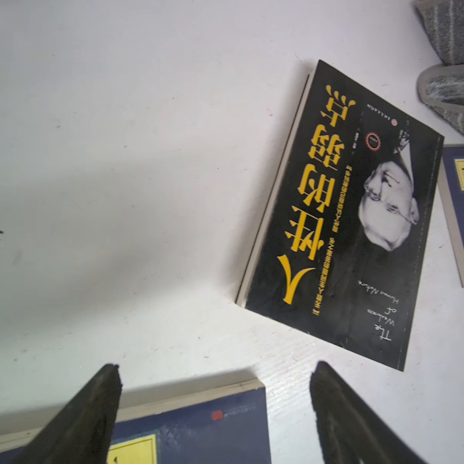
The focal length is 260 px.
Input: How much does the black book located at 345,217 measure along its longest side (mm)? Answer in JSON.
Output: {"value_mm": 210}
